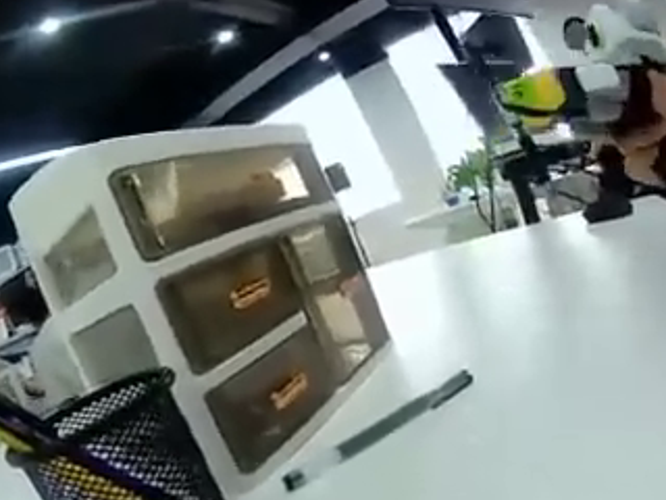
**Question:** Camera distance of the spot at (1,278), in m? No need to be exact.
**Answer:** The spot at (1,278) sits about 3.70 m away.

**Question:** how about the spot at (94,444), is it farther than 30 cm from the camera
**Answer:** nope

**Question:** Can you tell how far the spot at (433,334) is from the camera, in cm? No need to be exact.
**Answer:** Maybe 41 cm.

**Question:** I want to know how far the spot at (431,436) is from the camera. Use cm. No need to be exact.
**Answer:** The spot at (431,436) sits about 23 cm away.

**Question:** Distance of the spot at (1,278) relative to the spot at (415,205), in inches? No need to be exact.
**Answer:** Approximately 173 in.

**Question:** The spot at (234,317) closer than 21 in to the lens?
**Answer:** yep

